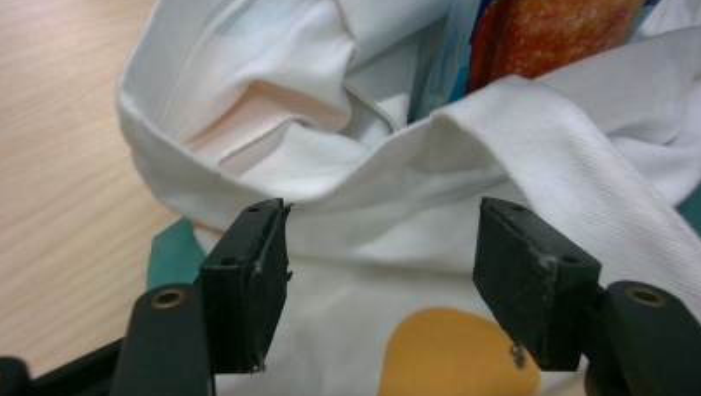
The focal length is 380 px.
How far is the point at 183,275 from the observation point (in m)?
0.160

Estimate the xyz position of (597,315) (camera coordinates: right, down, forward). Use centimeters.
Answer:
(4.3, 2.1, 6.6)

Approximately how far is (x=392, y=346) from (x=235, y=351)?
7.9cm

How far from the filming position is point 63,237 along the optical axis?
17.0 centimetres

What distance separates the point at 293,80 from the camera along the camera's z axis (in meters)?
0.151

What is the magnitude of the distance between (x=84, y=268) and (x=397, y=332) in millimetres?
136

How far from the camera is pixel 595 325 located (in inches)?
2.58

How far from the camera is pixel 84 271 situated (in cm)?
16.1

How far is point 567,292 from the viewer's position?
0.221 feet

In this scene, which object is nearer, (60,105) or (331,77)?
(331,77)

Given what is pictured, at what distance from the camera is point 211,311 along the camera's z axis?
70 mm

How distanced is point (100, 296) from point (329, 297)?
9.9cm

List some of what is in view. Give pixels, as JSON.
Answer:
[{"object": "white rim fabric", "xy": [393, 190]}]

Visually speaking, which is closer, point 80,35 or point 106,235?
point 106,235

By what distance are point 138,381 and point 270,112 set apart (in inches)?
5.06

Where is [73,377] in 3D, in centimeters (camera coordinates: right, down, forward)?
(-4.5, 3.0, 6.1)

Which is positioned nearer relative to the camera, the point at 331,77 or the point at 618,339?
the point at 618,339

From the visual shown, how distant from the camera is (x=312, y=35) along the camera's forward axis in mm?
149
